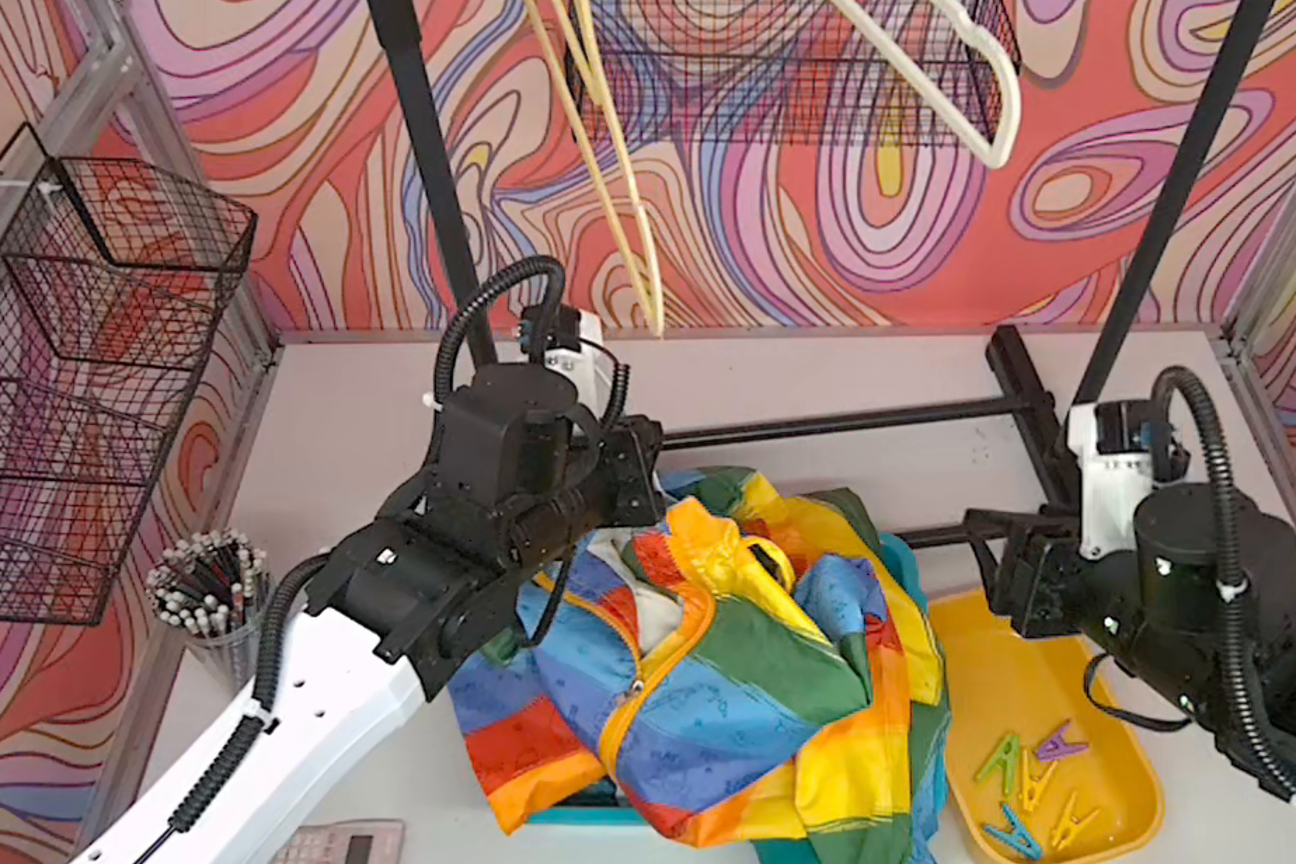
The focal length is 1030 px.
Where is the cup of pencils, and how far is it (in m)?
(184, 579), 0.823 m
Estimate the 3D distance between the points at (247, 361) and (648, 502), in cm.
81.1
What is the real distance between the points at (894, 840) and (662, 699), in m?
0.181
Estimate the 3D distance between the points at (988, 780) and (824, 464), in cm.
36.4
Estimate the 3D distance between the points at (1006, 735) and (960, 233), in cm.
56.1
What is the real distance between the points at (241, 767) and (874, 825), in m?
0.417
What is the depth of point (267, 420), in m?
1.151
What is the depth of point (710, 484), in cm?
90.3
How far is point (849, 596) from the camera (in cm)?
67.7
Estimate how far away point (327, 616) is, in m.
0.493
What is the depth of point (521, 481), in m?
0.540
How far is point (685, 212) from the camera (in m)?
1.140
